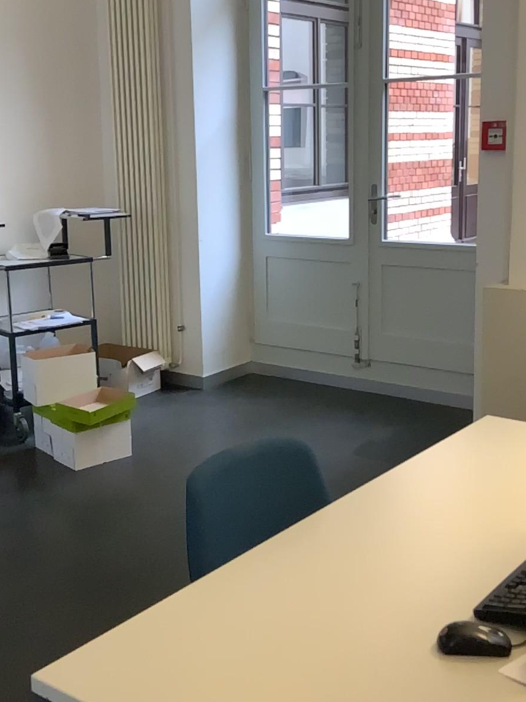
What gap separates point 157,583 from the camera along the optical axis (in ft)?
11.0

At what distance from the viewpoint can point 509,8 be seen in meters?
4.07

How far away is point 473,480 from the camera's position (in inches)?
85.9

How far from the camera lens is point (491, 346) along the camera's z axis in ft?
11.5

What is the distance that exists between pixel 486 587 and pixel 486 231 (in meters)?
2.88

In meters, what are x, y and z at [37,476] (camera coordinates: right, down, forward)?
(-1.03, 0.57, 4.40)

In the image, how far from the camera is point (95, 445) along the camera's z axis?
4.47 meters

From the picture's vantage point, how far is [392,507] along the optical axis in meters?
2.05

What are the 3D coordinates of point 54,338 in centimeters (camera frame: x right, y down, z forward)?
(-104, -7, 475)

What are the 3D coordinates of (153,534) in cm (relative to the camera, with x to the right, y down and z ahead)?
(-43, 71, 376)

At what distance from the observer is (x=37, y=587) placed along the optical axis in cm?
330

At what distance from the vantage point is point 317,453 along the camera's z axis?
4732mm

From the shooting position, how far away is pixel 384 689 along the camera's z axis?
1389 mm
